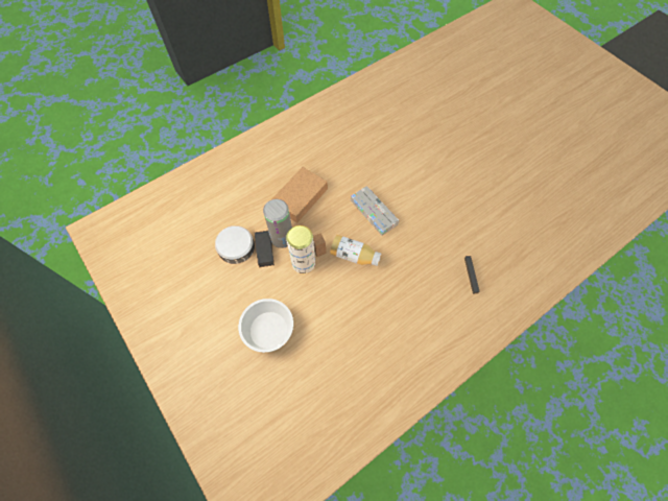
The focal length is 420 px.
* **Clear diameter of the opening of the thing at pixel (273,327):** 10cm
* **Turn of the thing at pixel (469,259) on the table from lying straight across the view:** 85 degrees
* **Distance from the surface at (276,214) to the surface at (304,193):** 16cm
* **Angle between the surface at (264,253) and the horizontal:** 0 degrees
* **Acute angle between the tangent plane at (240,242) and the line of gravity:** 90 degrees
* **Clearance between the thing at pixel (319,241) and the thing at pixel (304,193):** 8cm
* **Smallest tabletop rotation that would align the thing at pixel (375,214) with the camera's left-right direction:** 54 degrees
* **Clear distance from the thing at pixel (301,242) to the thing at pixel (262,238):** 4cm
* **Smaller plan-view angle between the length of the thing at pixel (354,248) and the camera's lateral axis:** 21 degrees
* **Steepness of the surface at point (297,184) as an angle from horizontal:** 0 degrees
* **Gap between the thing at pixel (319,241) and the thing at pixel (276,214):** 5cm
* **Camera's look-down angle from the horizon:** 64 degrees
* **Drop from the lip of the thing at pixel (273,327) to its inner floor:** 4cm
